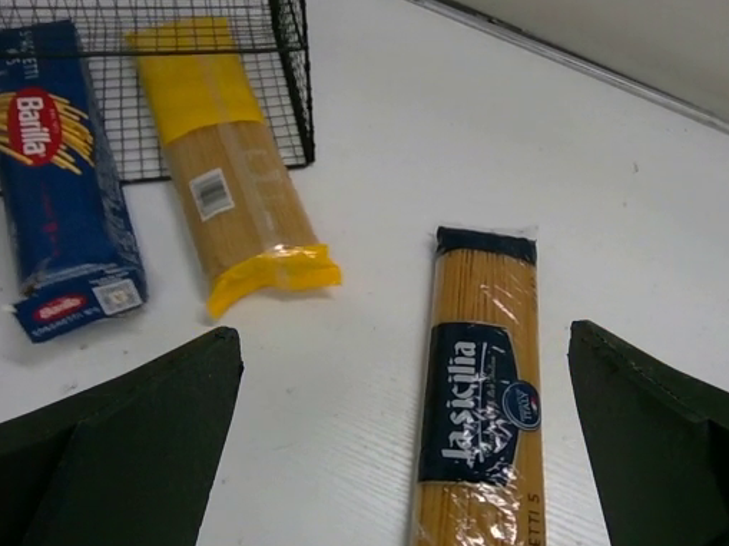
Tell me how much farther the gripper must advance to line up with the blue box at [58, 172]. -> About 19.6 centimetres.
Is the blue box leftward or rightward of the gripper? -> I'd say left.
